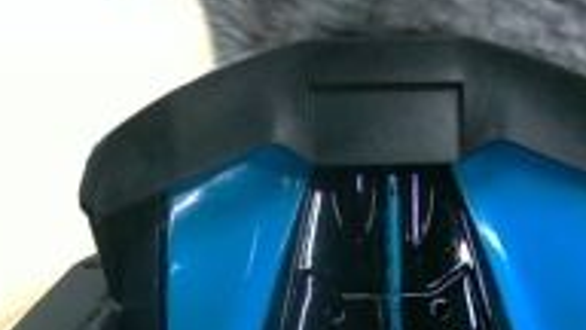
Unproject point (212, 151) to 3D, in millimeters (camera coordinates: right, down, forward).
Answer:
(-9, -1, 72)

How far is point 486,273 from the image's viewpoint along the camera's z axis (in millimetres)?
71

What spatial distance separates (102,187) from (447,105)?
39mm

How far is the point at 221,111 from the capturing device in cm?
7.2

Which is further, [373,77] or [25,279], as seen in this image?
[25,279]

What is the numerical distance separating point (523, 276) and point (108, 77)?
277mm

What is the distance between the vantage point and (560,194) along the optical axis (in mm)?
73

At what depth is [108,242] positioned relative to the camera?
76 mm

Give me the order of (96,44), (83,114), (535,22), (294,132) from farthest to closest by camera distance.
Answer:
(96,44) → (83,114) → (535,22) → (294,132)

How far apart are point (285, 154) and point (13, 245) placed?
0.20 meters

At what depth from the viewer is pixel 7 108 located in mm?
301

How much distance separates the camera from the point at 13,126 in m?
0.29

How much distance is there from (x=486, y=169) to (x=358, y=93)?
1.7 centimetres

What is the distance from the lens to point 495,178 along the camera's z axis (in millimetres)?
73

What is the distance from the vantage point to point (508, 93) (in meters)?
0.07

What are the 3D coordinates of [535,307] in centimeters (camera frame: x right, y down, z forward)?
(2.6, 1.5, 7.0)

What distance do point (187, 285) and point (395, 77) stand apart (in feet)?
0.10

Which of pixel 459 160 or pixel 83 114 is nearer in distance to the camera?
pixel 459 160

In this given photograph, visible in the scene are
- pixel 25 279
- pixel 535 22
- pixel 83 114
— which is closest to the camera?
pixel 535 22

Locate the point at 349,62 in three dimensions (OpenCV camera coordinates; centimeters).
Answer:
(0.6, -1.1, 7.1)

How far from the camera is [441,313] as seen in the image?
7.0cm

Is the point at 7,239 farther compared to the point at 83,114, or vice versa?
the point at 83,114

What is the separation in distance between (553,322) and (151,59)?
284 mm
